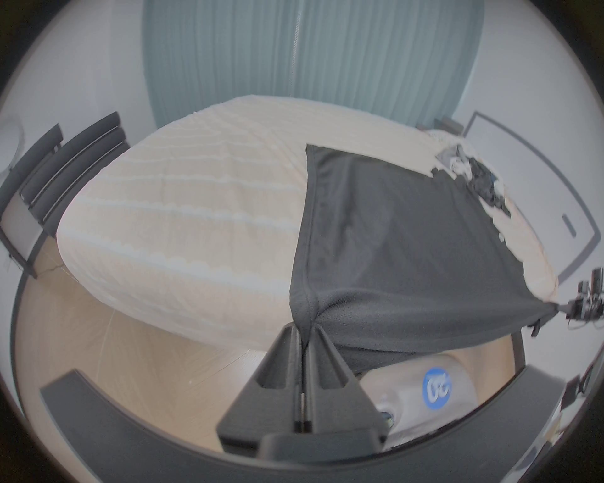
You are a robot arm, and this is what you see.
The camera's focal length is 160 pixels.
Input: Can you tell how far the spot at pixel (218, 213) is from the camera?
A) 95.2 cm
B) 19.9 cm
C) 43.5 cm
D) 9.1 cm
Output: B)
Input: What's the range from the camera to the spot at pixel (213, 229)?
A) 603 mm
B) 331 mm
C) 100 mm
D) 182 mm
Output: D)
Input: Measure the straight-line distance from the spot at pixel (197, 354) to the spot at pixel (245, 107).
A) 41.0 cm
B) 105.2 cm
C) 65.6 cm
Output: B)
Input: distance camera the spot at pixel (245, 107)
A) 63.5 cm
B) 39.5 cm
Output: A)
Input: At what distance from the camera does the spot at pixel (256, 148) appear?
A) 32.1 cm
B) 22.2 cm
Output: A)
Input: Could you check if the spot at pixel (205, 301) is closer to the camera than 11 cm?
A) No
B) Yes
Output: A)
